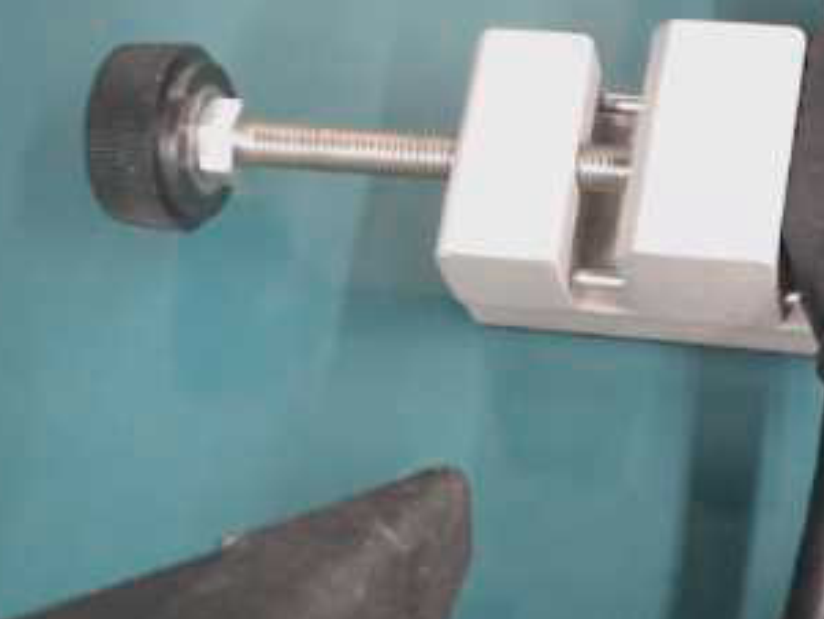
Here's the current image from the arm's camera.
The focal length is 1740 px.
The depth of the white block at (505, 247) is 0.16 m.
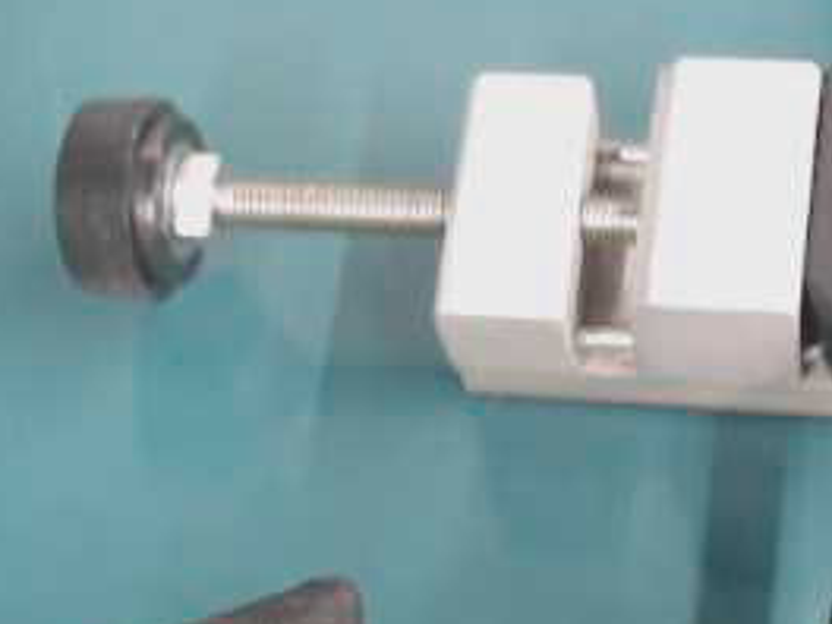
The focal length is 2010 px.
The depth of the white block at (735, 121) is 0.17 m.
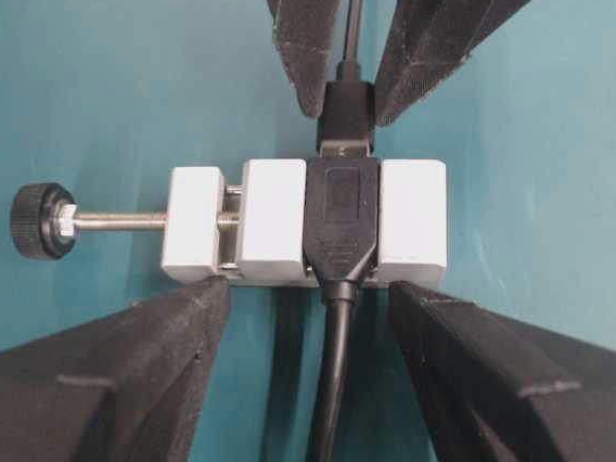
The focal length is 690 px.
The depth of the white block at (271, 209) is 0.15 m.
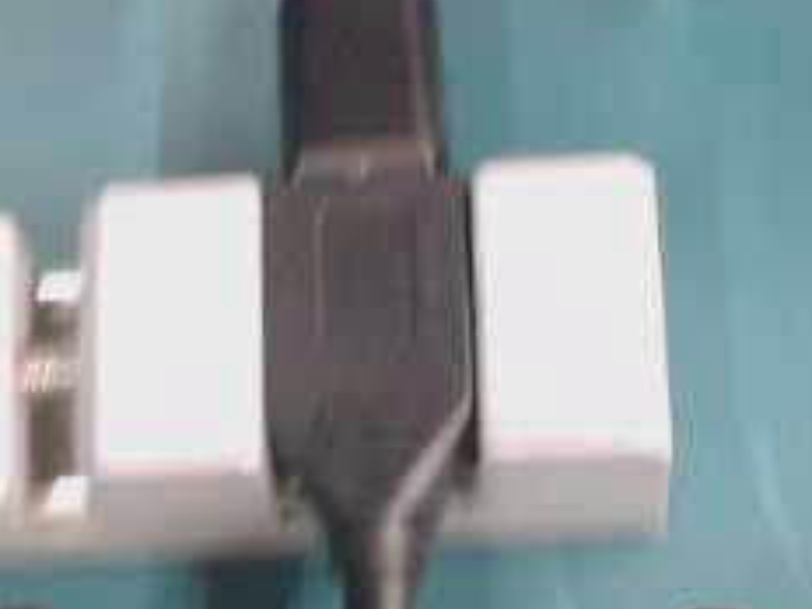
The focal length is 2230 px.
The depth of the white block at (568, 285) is 0.17 m.
